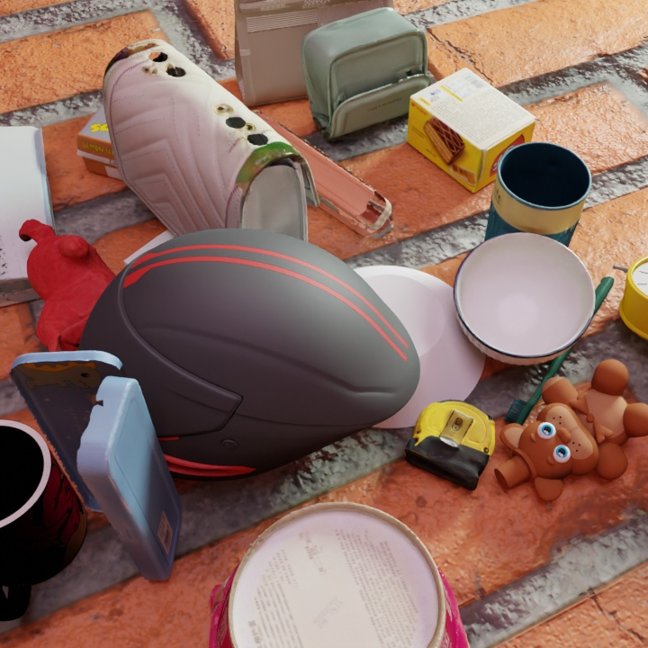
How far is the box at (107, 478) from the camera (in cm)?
52.5
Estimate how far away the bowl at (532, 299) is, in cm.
71.3
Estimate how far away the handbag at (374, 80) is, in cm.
86.2
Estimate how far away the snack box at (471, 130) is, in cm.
85.3
